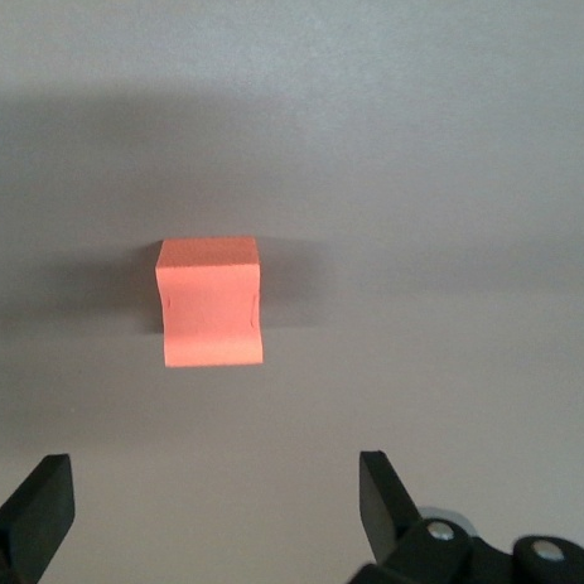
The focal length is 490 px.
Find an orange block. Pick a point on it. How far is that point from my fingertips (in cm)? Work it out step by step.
Where the fingertips would meet: pixel (217, 461), depth: about 16.4 cm
Orange block: pixel (208, 278), depth: about 28.0 cm
Forward = object depth - fingertip depth = 28.0 - 16.4 = 11.6 cm
Right of the fingertips: about -1.2 cm
Down from the fingertips: about -6.3 cm
Distance = sqrt(forward^2 + right^2 + down^2) = sqrt(11.6^2 + (-1.2)^2 + (-6.3)^2) = 13.3 cm
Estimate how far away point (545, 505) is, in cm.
42.1
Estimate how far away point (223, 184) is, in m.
0.312
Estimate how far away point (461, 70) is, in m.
0.296
